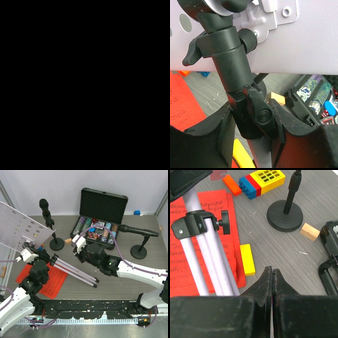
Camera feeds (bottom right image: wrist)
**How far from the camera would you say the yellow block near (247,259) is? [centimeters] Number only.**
37.3

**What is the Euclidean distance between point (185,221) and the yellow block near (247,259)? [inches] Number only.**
7.8

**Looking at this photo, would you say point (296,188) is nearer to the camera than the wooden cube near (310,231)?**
Yes

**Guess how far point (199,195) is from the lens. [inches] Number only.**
18.5

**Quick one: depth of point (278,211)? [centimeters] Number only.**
43.8

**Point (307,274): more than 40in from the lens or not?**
No

